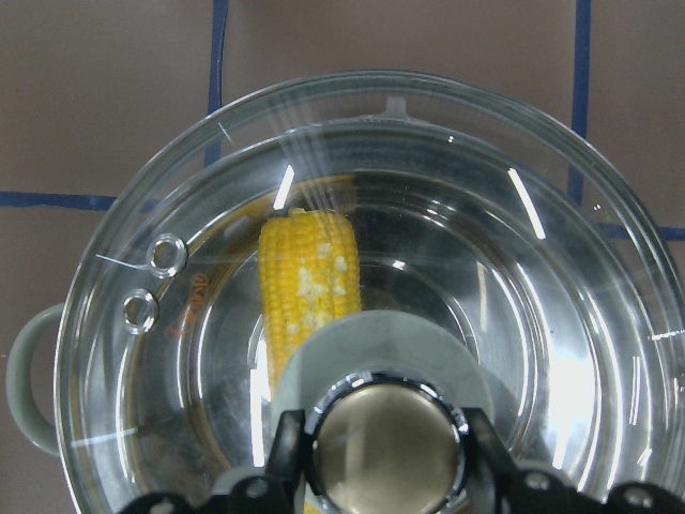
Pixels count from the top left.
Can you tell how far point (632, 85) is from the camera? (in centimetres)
32.3 centimetres

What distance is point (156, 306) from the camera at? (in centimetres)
20.7 centimetres

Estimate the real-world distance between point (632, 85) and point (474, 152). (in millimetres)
194 millimetres

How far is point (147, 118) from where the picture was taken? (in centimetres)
32.9 centimetres

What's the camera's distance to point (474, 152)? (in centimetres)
20.2 centimetres

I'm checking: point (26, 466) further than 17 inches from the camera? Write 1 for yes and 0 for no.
0

